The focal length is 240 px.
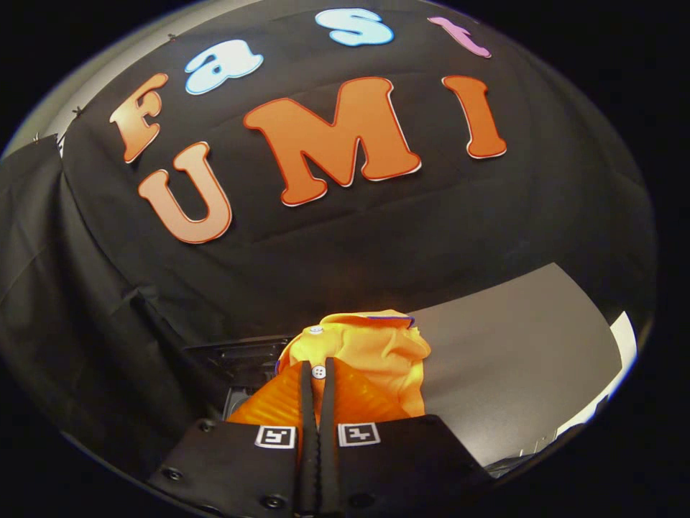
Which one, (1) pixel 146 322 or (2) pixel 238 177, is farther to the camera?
(1) pixel 146 322

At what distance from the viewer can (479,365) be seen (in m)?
0.274

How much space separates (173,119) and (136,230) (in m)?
0.463

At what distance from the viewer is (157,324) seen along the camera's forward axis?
662 mm

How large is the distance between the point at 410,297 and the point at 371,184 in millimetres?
439

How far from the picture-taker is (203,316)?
2.660 feet

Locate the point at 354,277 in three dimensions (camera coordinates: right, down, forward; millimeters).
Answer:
(30, 63, 706)

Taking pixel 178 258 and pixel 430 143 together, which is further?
pixel 178 258

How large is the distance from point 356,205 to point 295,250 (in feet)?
0.728

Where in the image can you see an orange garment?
(376, 353)

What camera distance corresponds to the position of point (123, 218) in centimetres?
54.3

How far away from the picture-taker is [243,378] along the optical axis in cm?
48.8

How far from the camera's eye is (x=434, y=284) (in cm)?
73.0

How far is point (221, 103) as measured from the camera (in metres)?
0.396

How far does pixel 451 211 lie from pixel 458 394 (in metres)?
0.510

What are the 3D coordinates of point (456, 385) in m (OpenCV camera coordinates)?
(0.166, 0.202, 0.264)

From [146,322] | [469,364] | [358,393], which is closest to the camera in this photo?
[358,393]

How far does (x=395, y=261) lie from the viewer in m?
0.677
